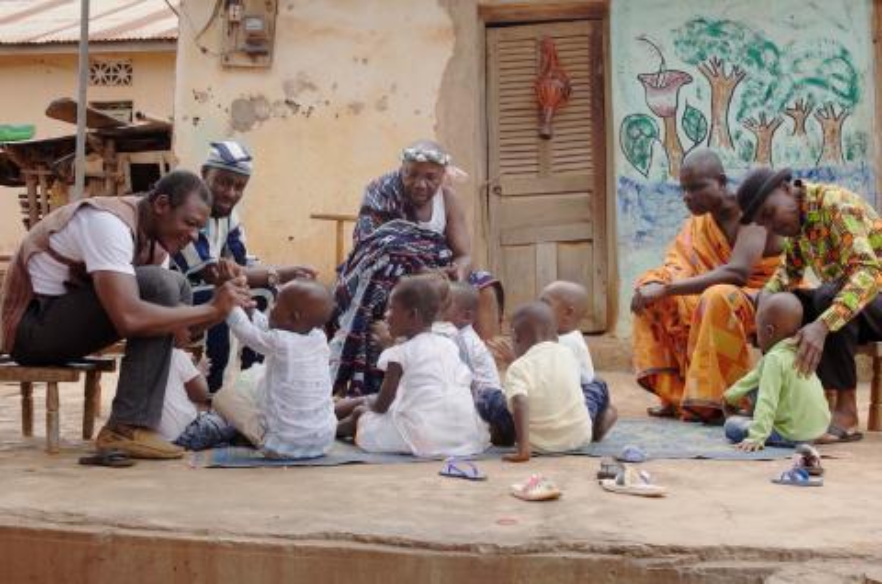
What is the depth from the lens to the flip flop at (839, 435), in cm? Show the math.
Opposite edges: (815, 441), (863, 438)
Actual size across the line of sight ≈ 20.1 cm
Apparent size = √((863 − 815)² + (441 − 438)²) = 48 px
Focal length ≈ 1110 px
Distance from the camera = focal length × actual size / apparent size = 1110 × 20.1 / 48 = 464.8 cm
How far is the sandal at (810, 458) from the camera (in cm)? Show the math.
Opposite edges: (810, 444), (810, 474)
Actual size across the line of sight ≈ 10.0 cm
Apparent size = 474 − 444 = 30 px
Distance from the camera = focal length × actual size / apparent size = 1110 × 10.0 / 30 = 370.0 cm
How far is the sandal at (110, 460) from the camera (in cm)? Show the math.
Opposite edges: (79, 457), (135, 461)
Actual size across the line of sight ≈ 18.7 cm
Apparent size = √((135 − 79)² + (461 − 457)²) = 56 px
Distance from the camera = focal length × actual size / apparent size = 1110 × 18.7 / 56 = 370.7 cm
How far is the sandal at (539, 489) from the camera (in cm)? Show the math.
Opposite edges: (510, 491), (561, 491)
Actual size across the line of sight ≈ 15.1 cm
Apparent size = 561 − 510 = 51 px
Distance from the camera = focal length × actual size / apparent size = 1110 × 15.1 / 51 = 328.6 cm
